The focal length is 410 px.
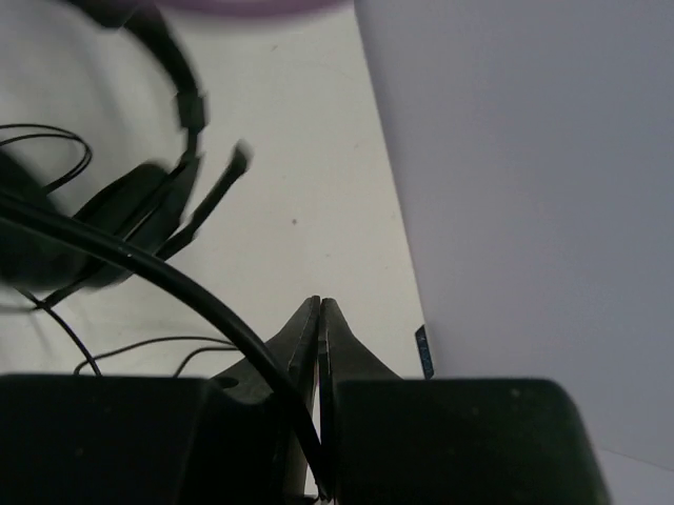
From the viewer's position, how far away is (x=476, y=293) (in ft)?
2.162

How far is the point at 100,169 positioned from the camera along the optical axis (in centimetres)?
35.6

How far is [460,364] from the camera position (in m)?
0.742

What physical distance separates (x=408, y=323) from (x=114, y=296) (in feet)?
1.544

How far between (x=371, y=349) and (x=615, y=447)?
39.2 centimetres

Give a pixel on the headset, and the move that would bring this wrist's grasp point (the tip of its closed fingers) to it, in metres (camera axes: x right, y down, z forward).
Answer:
(126,205), offset (-0.136, -0.052, 0.128)

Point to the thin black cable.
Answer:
(179, 282)

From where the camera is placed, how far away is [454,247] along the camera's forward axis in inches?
25.60

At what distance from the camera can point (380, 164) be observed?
634 mm

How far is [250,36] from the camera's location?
0.458 meters

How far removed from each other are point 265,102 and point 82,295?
0.929 feet

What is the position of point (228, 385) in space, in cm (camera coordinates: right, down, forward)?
(-1.9, 2.2, 7.0)

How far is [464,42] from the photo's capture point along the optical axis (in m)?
0.520

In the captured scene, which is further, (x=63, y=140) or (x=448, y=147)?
(x=448, y=147)

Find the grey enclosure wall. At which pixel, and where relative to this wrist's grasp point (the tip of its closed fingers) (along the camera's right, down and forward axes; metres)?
(527, 158), offset (0.251, -0.146, 0.379)

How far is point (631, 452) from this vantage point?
1.959ft

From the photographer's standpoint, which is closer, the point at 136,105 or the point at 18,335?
the point at 18,335

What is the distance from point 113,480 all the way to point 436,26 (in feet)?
2.015

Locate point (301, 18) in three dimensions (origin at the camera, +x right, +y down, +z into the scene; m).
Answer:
(-0.045, -0.301, 0.511)

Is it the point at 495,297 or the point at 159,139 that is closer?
the point at 159,139
